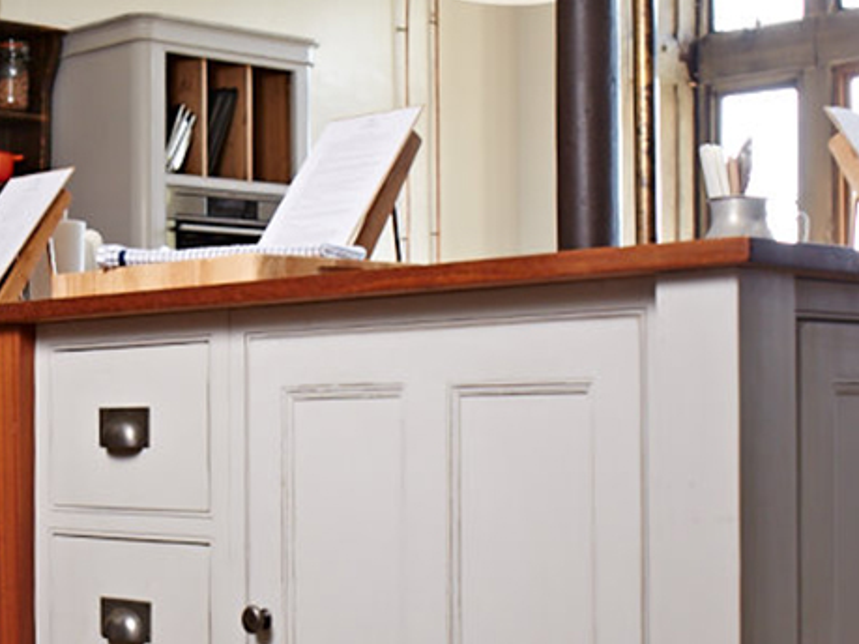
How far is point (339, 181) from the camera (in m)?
2.87
